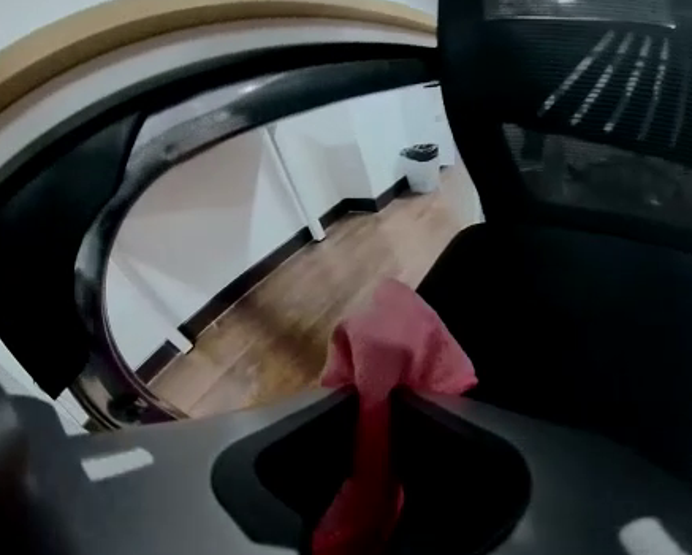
<question>How far is point (341, 206) from where the picture was taken? (in meters)</question>
<answer>1.578 metres</answer>
<question>how far away is point (325, 235) from the camera in this shot
(in meters)</question>
<answer>1.445 metres</answer>
<question>Check which of point (414, 113) and point (241, 395) is farther from the camera.</question>
<answer>point (414, 113)</answer>
<question>how far point (241, 395) from point (341, 206)
(in meters)</question>
<answer>1.242 metres</answer>
<question>Estimate the camera's range to point (195, 303). (in meters)</question>
<answer>1.074 metres</answer>
<question>From this vantage point, how far off is point (252, 107)? (in meters)</question>
<answer>0.095 metres</answer>
<question>Roughly how far is point (325, 235) from point (255, 153) in the actual scene? (in meters)</question>
<answer>0.602 metres</answer>
<question>Please tell me the depth of point (255, 153) as seen from the camera. (in meters)</question>
<answer>1.078 metres</answer>
